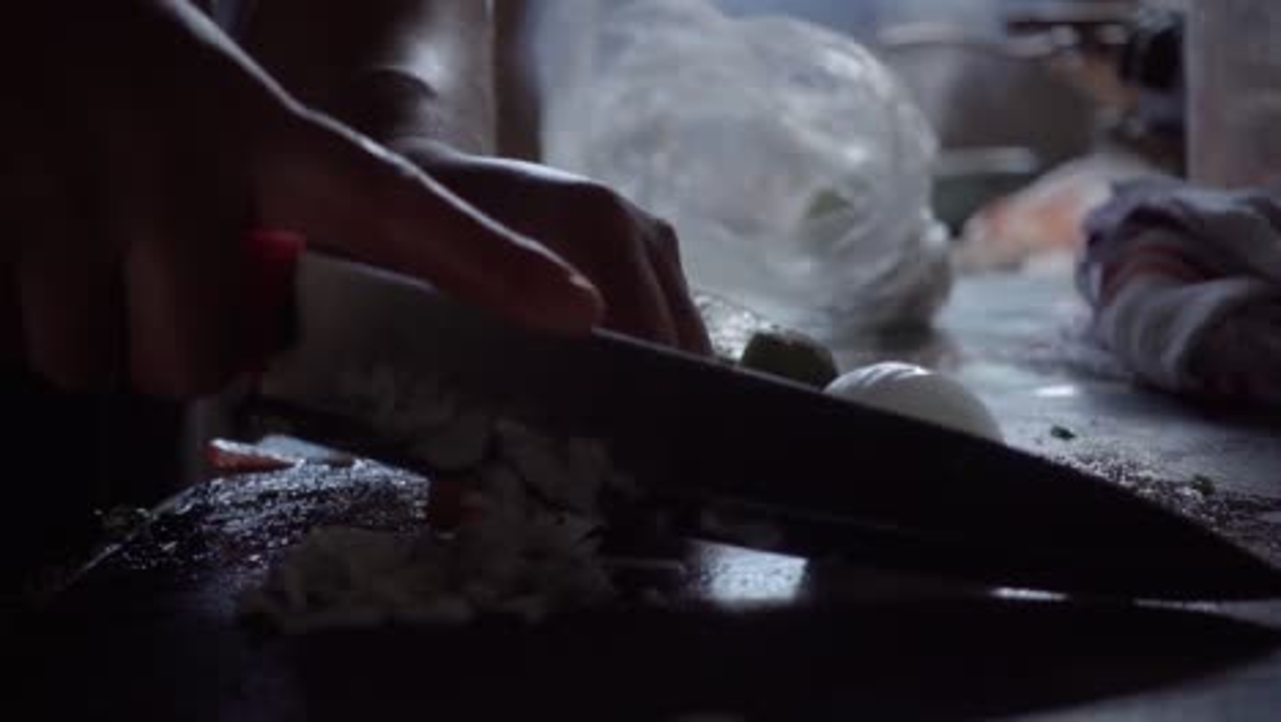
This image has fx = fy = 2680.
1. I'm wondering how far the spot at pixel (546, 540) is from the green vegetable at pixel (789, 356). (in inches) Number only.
8.0
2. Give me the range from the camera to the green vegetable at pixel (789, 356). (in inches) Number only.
39.1
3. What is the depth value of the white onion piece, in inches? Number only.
36.0
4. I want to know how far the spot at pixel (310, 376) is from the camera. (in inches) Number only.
31.3
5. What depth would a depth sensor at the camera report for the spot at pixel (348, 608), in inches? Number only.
31.9
